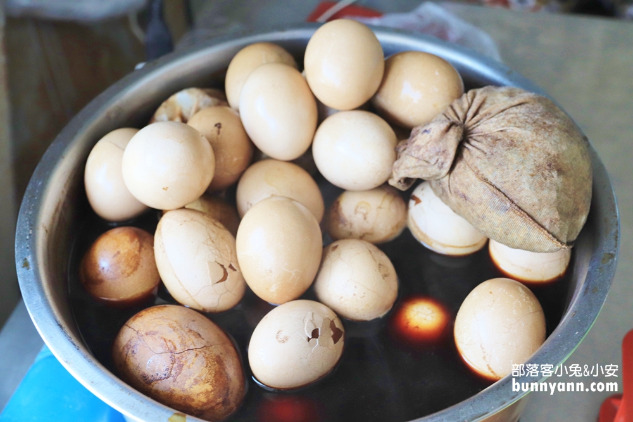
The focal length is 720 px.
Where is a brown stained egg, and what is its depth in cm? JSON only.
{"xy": [278, 249], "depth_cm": 37.2}
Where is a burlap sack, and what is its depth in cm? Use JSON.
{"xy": [505, 166], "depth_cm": 37.1}
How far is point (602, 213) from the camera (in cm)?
37.7
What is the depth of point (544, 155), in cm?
36.9
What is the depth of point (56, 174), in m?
0.405
